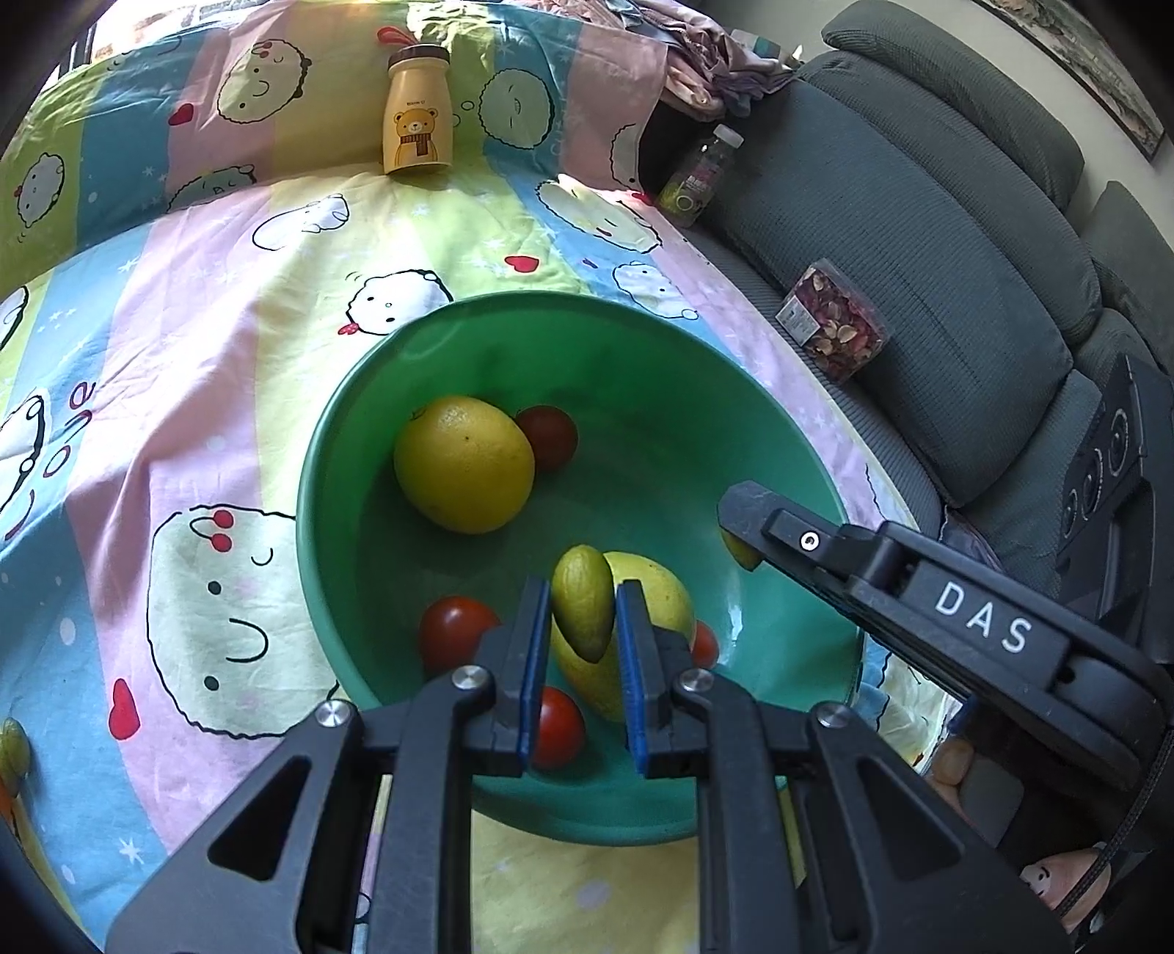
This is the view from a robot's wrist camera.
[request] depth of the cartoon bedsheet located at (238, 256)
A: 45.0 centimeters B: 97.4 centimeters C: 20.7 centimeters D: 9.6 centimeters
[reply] C: 20.7 centimeters
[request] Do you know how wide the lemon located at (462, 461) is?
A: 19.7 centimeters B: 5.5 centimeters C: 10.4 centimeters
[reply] B: 5.5 centimeters
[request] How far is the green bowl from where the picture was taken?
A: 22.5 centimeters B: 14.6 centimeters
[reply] A: 22.5 centimeters
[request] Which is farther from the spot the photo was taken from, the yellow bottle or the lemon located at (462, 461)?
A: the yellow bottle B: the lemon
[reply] A: the yellow bottle
